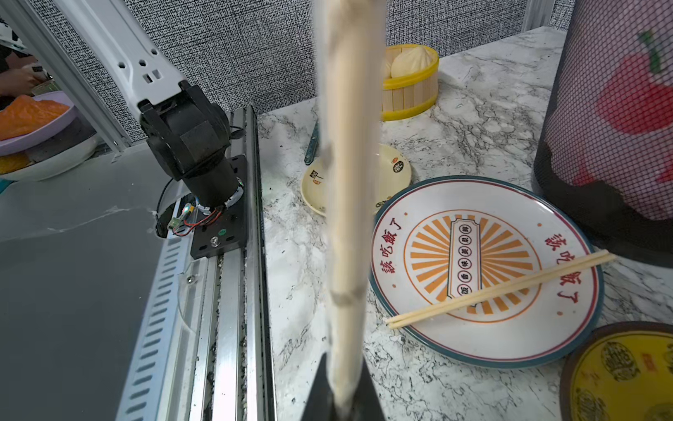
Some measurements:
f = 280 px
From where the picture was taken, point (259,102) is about 26.7 in away.
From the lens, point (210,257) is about 14.0 in away.
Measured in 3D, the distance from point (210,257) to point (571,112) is 16.1 in.
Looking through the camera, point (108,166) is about 23.4 in away.
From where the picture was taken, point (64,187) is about 22.3 in away.
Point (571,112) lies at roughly 9.5 in from the camera.
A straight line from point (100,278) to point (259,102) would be 18.3 in long.
